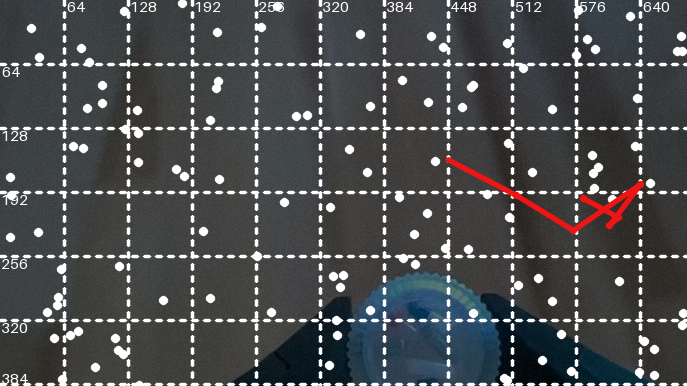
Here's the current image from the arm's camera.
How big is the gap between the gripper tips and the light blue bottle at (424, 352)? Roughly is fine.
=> I estimate 22 mm.
